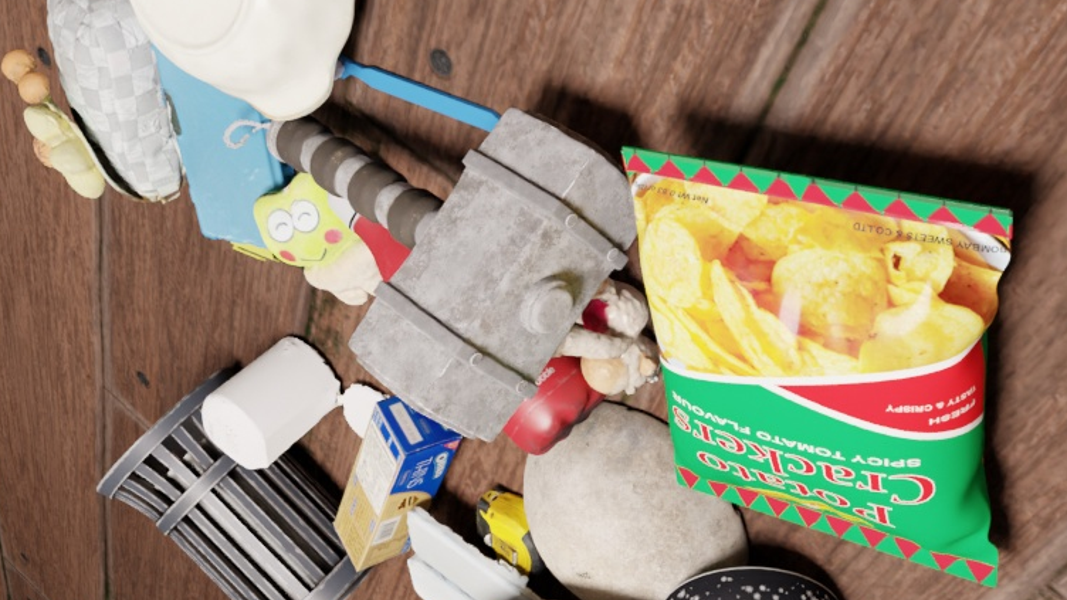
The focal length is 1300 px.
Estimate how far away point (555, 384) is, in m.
0.849
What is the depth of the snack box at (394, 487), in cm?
108.2
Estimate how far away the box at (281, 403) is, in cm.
109.8
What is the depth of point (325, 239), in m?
0.947
